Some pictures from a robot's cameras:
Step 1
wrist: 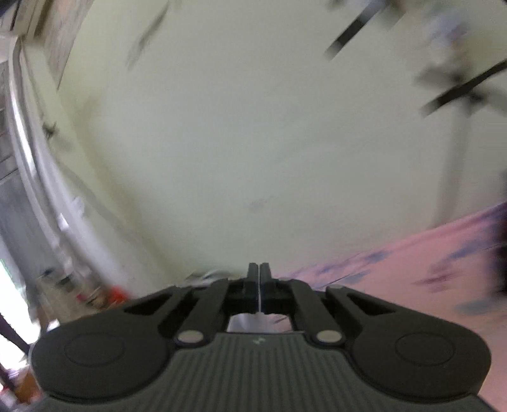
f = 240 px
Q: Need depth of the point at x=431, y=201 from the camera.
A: about 363 millimetres
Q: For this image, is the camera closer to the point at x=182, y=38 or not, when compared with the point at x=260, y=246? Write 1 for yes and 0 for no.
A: 1
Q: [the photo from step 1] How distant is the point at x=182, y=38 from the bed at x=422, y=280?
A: about 679 millimetres
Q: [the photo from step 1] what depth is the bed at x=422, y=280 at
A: about 330 millimetres
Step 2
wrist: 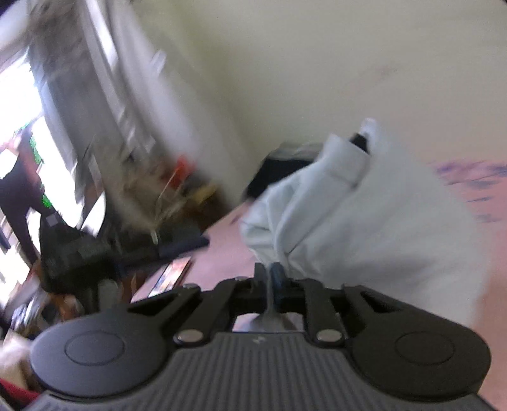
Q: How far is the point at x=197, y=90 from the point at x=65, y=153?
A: about 1552 millimetres
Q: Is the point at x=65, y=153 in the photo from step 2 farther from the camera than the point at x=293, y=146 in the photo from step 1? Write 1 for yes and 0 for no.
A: 1
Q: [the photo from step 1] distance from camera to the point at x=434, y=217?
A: about 375 millimetres
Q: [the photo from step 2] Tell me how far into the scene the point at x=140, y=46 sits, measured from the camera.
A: about 638 millimetres
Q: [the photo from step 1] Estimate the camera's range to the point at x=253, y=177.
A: about 508 millimetres
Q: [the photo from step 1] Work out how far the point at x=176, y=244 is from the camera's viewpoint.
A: about 757 millimetres
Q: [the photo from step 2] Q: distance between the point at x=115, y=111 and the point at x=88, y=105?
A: about 841 millimetres
